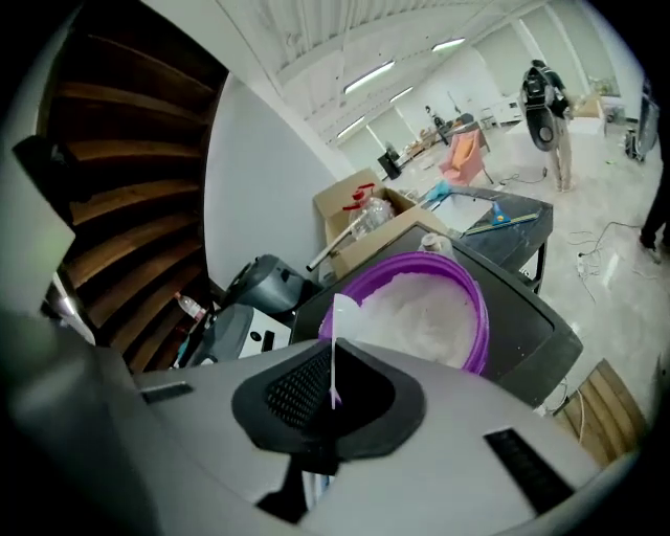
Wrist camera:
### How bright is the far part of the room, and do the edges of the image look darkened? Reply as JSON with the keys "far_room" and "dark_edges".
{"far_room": "bright", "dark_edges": true}

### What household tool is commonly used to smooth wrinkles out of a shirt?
An iron

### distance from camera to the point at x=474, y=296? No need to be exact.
The point at x=474, y=296 sits about 95 mm away.

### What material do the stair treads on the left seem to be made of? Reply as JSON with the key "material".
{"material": "wood"}

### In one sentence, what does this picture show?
A wide-angle view of a bright white room with a wooden staircase on the left, dark tables holding containers and a cardboard box, and people in the background.

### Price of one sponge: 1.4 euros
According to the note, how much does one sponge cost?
One sponge costs 1.4 euros.

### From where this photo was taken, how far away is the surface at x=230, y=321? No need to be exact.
It's roughly 530 mm from the lens.

